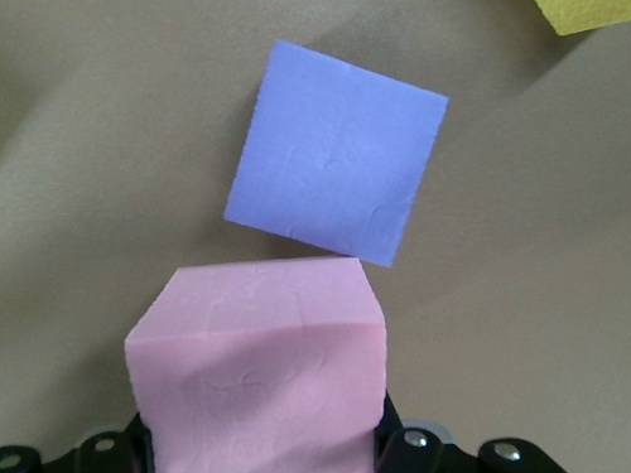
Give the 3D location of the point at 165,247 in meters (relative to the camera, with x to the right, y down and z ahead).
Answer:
(-0.068, 0.005, 0.221)

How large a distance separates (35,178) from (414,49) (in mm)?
174

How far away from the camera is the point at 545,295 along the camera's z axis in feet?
0.80

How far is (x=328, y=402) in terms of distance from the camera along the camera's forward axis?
4.62 inches

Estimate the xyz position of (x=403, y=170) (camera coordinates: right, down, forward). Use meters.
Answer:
(0.028, -0.021, 0.157)

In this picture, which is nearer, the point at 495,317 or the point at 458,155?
the point at 458,155

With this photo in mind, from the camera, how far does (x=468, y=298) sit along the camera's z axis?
240 millimetres

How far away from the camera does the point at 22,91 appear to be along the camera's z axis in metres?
0.20

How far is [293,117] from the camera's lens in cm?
15.1

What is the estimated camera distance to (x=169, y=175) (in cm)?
21.3

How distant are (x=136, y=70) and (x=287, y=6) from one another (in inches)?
2.70

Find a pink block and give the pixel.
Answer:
(258,395)

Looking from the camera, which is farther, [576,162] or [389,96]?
[576,162]

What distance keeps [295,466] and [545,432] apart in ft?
0.65

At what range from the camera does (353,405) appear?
0.12m

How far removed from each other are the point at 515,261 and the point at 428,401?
0.08 m

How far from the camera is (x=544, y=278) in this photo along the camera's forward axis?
24.1cm

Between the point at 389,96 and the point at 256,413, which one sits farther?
the point at 389,96
